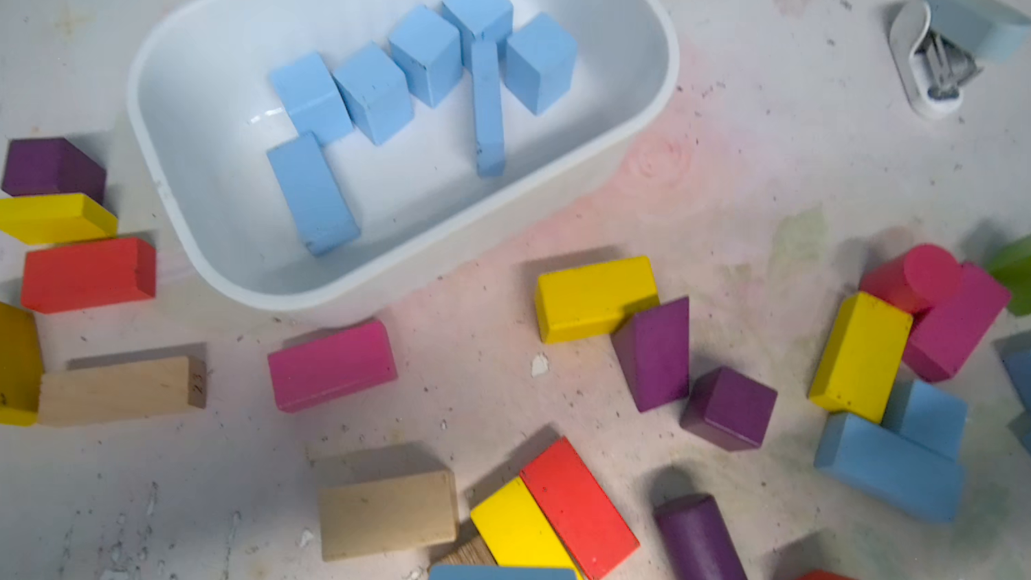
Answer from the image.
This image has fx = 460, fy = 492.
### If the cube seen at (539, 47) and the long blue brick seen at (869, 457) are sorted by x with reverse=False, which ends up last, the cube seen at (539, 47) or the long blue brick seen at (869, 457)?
The long blue brick

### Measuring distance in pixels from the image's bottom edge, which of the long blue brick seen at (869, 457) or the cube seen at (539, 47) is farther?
The cube

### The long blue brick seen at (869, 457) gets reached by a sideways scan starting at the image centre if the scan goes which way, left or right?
Right

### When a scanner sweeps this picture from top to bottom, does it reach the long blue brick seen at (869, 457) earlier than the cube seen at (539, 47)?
No

